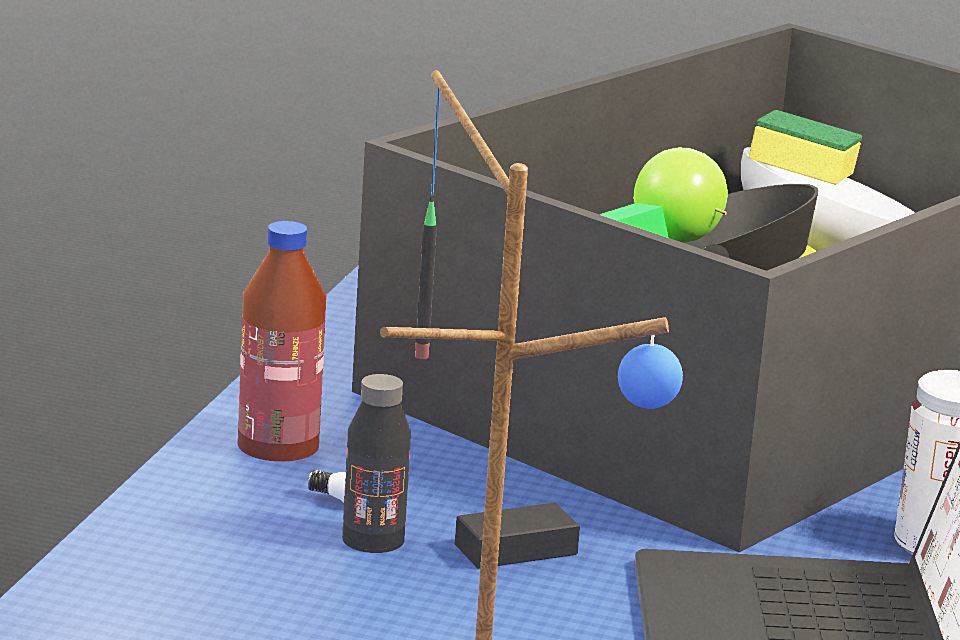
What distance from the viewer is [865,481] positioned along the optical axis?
2.17 meters

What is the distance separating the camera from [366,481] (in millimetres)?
1993

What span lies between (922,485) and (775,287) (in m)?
0.20

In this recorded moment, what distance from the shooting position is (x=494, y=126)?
2.31 metres

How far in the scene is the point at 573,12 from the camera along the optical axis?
6.12 metres

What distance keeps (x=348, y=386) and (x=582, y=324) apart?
27.9 centimetres

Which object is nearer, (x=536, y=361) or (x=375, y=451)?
(x=375, y=451)

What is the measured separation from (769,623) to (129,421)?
6.832 ft

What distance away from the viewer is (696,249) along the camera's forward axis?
2.02 m

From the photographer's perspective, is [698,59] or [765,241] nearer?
[765,241]

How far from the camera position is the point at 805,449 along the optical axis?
2086mm

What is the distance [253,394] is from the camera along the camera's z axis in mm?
2138

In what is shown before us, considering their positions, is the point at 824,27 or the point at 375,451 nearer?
the point at 375,451

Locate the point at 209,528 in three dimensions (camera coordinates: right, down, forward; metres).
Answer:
(-0.201, 0.155, 2.033)

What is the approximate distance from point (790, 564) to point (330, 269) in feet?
8.36

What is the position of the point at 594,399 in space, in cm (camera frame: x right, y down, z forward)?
(8.8, 6.1, 211.4)

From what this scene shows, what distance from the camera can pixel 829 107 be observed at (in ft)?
8.60

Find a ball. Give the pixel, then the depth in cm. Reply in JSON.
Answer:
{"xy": [650, 376], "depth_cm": 166.2}
